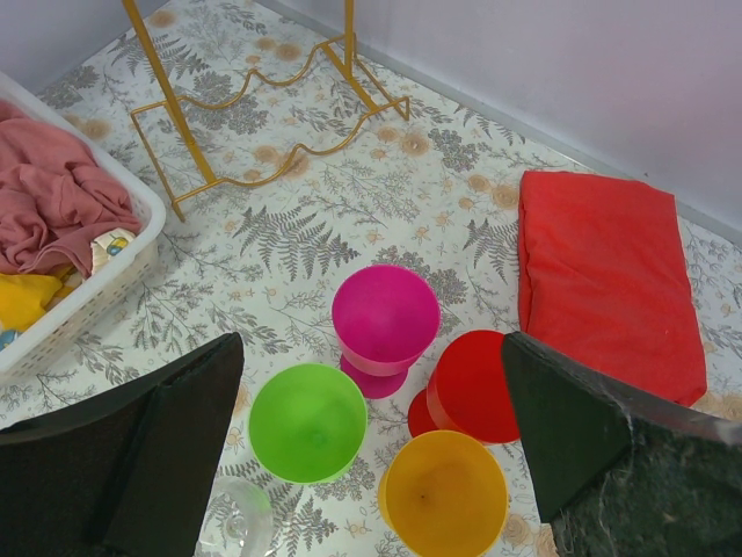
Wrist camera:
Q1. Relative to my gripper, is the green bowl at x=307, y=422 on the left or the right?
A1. left

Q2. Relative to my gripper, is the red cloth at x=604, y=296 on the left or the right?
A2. right

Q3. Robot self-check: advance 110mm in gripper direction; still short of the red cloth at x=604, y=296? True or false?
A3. true

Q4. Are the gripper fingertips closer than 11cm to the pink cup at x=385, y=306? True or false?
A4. false

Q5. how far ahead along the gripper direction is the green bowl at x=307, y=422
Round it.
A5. 3in

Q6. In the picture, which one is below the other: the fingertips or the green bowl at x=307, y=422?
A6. the green bowl at x=307, y=422

